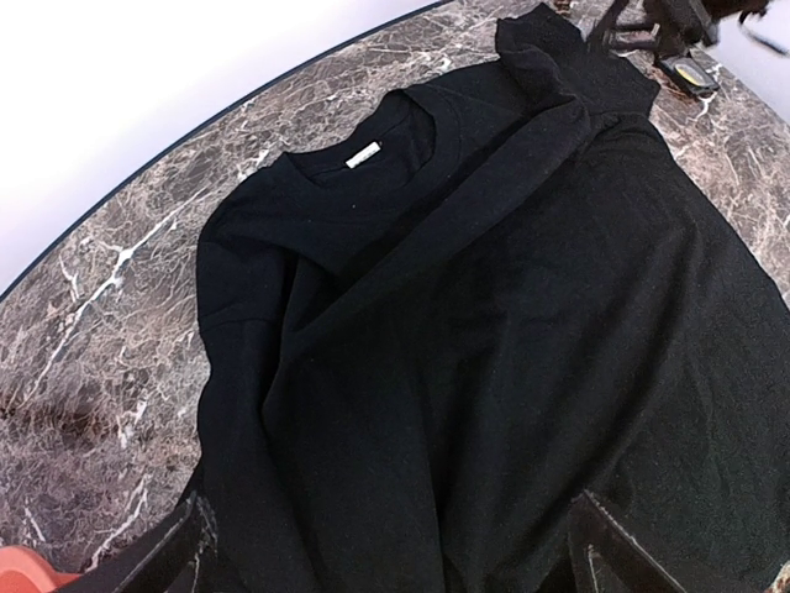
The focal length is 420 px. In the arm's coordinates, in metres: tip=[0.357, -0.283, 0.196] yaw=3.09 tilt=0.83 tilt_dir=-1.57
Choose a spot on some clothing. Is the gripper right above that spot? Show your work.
Clothing: at (467, 328)
Going straight down, the gripper lands at: (408, 492)
Offset right in the picture ≈ 0.042 m
Offset up in the picture ≈ 0.108 m
Picture right, in the arm's axes = (cos(yaw), sin(yaw)) = (cos(3.09), sin(3.09)) = (-0.999, 0.052)
Picture up, in the arm's axes = (-sin(yaw), cos(yaw)) = (-0.052, -0.999)
Move = offset right · picture right + offset up · picture up = 0.042 · (-0.999, 0.052) + 0.108 · (-0.052, -0.999) = (-0.048, -0.106) m
Target = tip + move = (0.357, -0.283) + (-0.048, -0.106) = (0.309, -0.389) m
Length of the move = √((-0.048)² + (-0.106)²) = 0.116 m
Lined up (within 0.02 m)? 0.116 ≥ 0.02, so no
